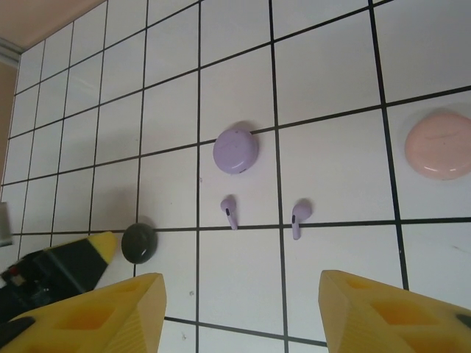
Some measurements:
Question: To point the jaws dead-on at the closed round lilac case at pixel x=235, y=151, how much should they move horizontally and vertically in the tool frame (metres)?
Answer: left: 0.002m; down: 0.034m

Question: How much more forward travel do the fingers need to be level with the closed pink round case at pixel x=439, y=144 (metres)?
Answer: ~0.132m

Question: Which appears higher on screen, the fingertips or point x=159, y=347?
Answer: the fingertips

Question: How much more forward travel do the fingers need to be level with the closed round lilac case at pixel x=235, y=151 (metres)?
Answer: ~0.210m

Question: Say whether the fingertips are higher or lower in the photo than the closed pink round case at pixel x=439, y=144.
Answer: lower

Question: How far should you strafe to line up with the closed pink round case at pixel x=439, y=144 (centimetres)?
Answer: right: 14.6cm

